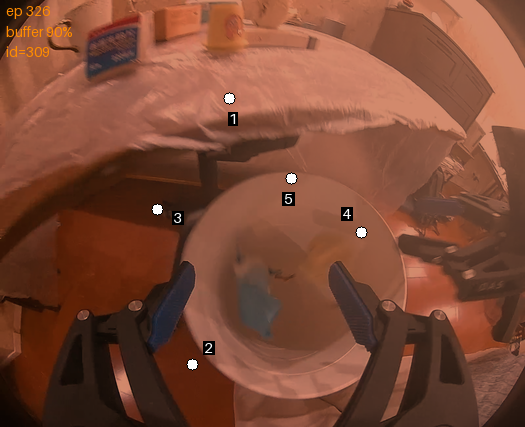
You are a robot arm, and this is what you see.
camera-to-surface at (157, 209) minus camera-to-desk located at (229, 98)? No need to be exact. 90 cm
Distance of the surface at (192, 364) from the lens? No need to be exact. 62 cm
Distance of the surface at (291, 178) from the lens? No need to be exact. 26 cm
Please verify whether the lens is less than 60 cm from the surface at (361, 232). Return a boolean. true
